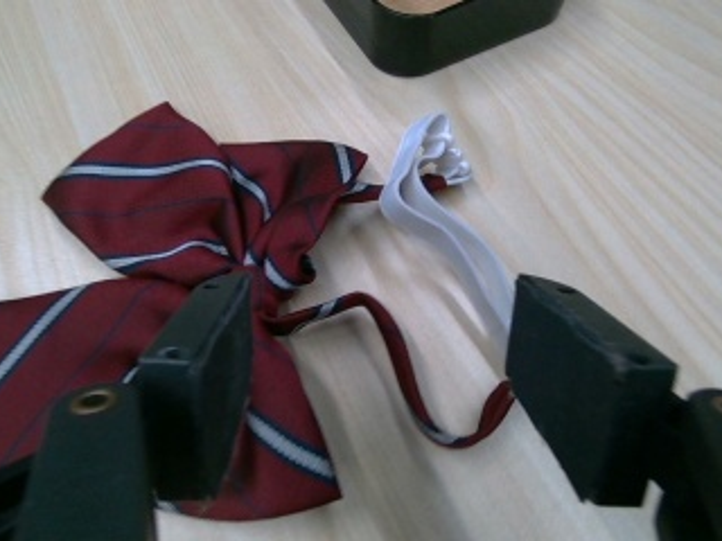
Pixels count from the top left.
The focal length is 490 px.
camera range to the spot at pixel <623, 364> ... 7.0 centimeters
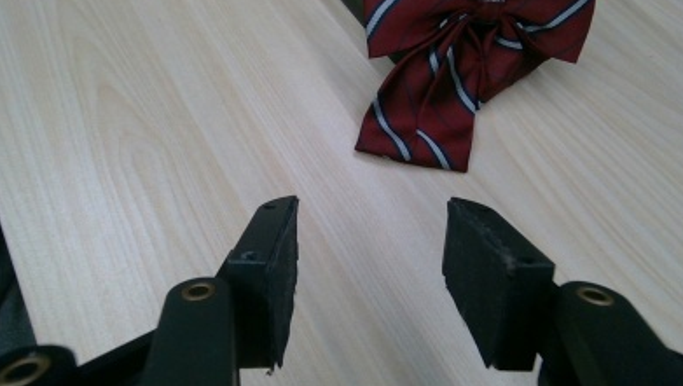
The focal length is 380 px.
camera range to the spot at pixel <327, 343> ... 17.1 centimeters
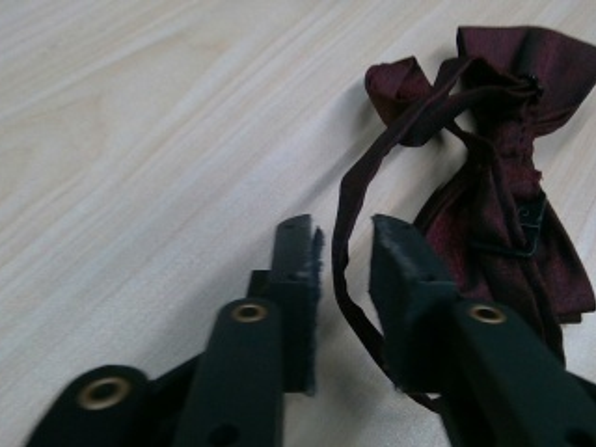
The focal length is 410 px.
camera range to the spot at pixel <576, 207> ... 14.9 centimeters
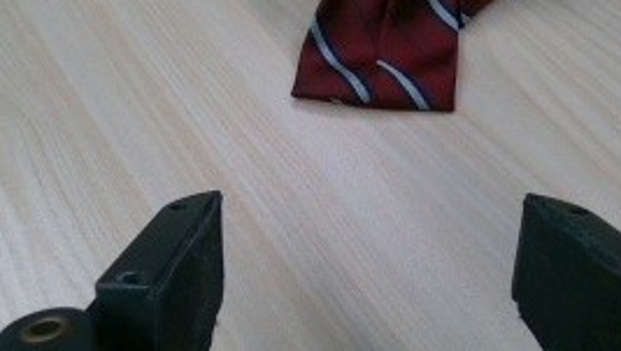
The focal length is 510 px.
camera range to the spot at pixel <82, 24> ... 22.1 centimeters
